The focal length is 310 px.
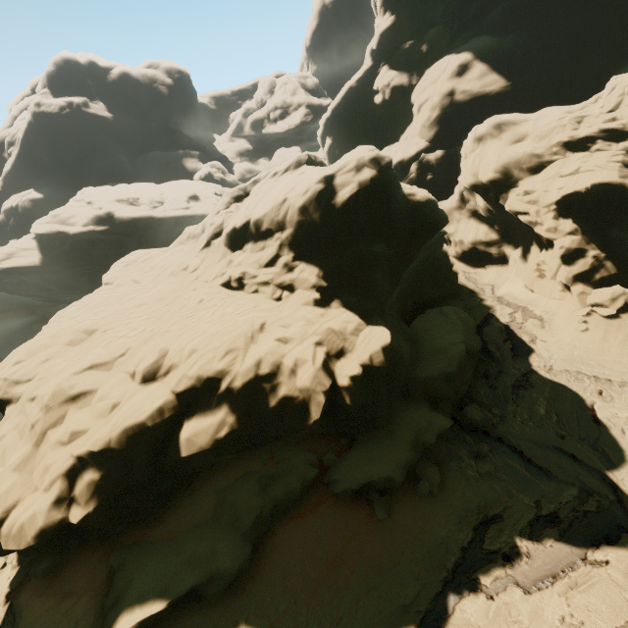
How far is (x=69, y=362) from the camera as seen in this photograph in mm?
13328

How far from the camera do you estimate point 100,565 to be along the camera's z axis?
10.7m

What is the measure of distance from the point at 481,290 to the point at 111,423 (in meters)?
25.4

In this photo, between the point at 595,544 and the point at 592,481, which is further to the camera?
the point at 592,481

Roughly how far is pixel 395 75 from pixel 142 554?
4607cm

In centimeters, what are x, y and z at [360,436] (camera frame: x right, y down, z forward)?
(186, 487, 1252)

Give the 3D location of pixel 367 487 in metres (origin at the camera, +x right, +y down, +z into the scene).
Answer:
(1.89, 6.12, 11.09)

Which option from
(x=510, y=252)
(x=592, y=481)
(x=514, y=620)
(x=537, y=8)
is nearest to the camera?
(x=514, y=620)

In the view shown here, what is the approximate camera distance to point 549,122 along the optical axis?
69.2ft

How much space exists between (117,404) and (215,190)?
164 ft

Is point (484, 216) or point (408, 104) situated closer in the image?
point (484, 216)

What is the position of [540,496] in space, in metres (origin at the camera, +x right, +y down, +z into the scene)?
(7.46, 6.00, 10.35)

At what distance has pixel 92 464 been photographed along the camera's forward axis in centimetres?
1043

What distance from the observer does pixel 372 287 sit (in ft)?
41.9

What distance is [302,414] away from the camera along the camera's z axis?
33.4 ft

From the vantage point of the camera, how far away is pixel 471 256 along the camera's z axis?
29.1m

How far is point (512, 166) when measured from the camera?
21203 mm

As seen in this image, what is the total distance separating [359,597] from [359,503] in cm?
243

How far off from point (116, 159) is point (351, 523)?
3108 inches

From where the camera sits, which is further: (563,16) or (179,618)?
(563,16)

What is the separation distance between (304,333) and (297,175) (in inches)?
340

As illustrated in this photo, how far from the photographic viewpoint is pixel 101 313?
53.7 ft

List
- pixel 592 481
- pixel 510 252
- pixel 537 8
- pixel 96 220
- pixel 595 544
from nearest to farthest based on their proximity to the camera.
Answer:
pixel 595 544, pixel 592 481, pixel 510 252, pixel 537 8, pixel 96 220
